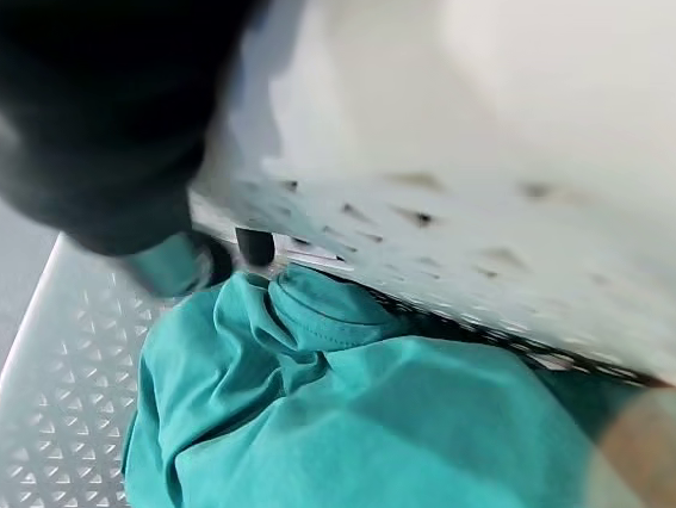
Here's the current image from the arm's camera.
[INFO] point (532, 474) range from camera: 8.4 centimetres
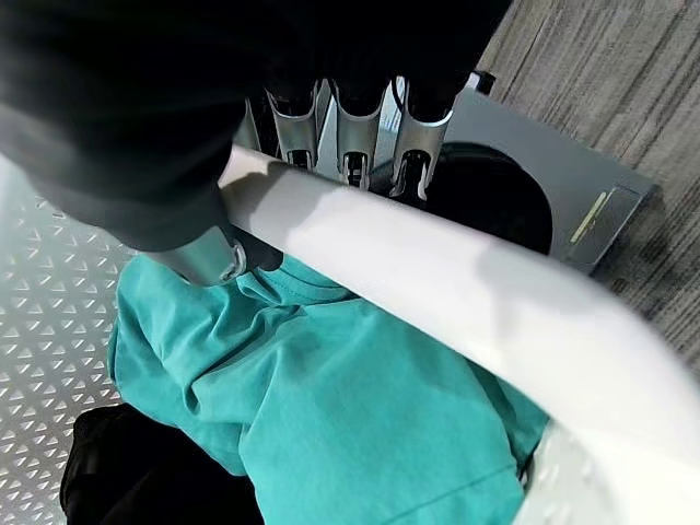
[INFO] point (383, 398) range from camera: 10.4 centimetres
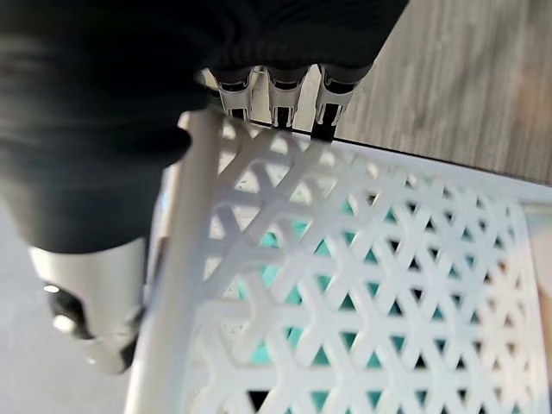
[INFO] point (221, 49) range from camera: 6.4 centimetres
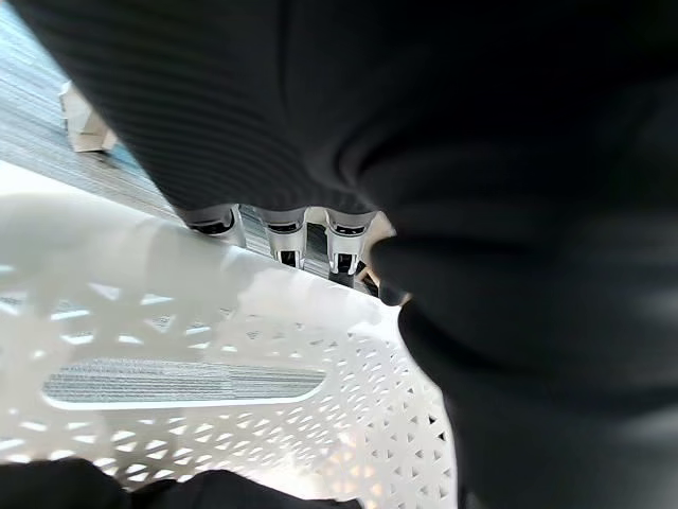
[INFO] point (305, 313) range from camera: 13.6 centimetres
